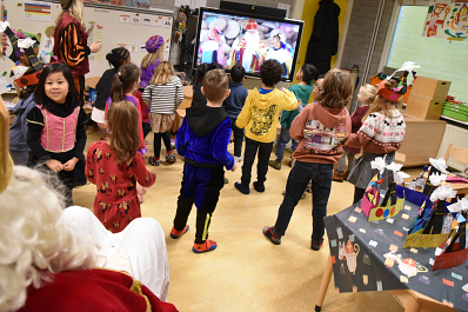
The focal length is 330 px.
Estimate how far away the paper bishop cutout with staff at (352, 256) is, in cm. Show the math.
Edges: (350, 241), (352, 272)
Actual size: about 15.5 cm
Size in pixels = sqrt((352 - 350)^2 + (272 - 241)^2) = 31 px
Depth = focal length * actual size / size in pixels = 330 * 15.5 / 31 = 165.0 cm
